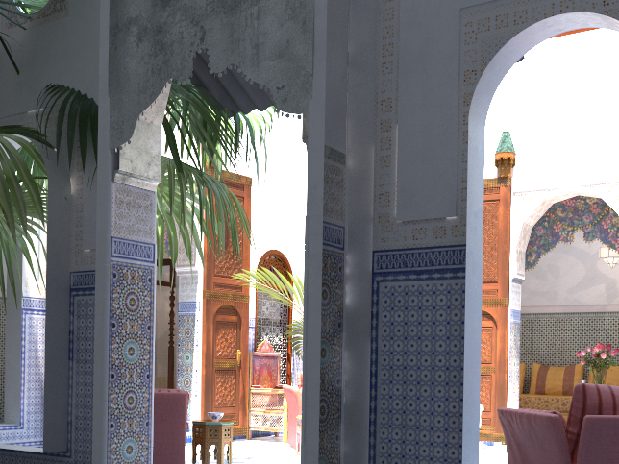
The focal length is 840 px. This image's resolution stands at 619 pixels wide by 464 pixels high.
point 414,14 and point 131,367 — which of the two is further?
point 131,367

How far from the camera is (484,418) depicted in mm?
7752

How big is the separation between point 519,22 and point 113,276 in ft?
6.63

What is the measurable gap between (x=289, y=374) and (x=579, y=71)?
403cm

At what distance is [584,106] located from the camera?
7.75 metres

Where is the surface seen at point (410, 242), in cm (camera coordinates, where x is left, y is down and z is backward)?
(-39, 4, -331)

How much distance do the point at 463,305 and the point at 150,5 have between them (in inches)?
76.0

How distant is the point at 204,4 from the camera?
371 centimetres

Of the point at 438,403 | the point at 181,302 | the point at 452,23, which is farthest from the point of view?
the point at 181,302

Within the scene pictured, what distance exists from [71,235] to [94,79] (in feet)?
2.63

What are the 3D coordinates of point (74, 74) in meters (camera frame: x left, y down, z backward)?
(1.22, -0.80, -4.57)

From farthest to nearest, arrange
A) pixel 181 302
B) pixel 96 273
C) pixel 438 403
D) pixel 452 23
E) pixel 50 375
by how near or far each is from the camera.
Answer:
pixel 181 302 > pixel 50 375 > pixel 96 273 > pixel 452 23 > pixel 438 403

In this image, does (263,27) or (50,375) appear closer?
(263,27)

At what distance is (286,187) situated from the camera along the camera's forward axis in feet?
29.5

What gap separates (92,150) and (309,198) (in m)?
1.63

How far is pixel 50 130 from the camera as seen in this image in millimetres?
4647

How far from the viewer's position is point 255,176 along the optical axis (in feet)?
28.0

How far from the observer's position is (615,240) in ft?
25.2

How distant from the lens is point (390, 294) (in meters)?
3.32

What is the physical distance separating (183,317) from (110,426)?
4.04 metres

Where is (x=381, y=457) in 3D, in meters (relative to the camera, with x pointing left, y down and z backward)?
(-0.28, 0.89, -3.24)

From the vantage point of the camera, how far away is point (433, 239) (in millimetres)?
3253

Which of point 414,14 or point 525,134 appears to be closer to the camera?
point 414,14
